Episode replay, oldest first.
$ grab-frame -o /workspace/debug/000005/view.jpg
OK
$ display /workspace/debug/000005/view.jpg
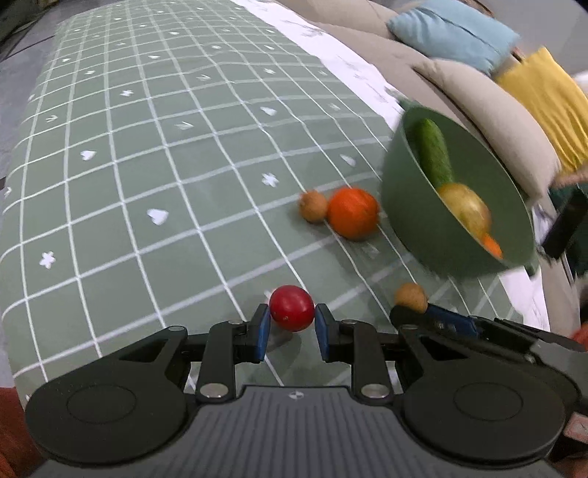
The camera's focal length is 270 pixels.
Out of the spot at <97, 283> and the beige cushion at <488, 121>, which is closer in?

The spot at <97, 283>

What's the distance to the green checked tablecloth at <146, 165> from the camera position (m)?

About 0.203 meters

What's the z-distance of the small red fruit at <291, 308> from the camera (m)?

About 0.147 meters

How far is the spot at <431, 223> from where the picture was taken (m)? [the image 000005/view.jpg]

About 0.188 meters

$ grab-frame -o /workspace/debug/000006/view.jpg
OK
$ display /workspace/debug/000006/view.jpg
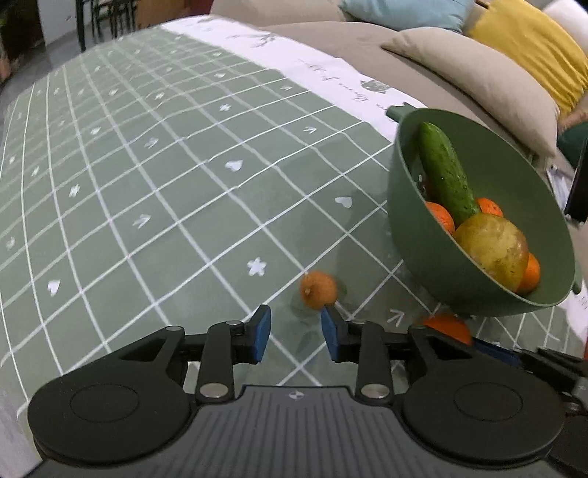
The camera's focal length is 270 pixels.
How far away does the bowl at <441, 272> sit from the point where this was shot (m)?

About 0.152 meters

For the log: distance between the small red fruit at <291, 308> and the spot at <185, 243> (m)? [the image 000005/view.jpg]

About 0.092 meters

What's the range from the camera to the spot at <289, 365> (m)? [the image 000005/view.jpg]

About 0.168 meters

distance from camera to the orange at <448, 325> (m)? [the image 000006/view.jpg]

About 0.159 meters

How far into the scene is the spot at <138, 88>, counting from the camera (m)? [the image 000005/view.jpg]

About 0.246 meters

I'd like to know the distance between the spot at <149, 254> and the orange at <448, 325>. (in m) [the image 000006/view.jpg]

About 0.221 meters

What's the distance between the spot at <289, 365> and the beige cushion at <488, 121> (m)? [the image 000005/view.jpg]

About 0.616 meters

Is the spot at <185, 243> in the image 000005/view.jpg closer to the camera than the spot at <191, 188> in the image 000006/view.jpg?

Yes

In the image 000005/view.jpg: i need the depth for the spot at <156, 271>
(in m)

About 0.169 meters

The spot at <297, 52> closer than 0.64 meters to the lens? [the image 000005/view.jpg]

Yes

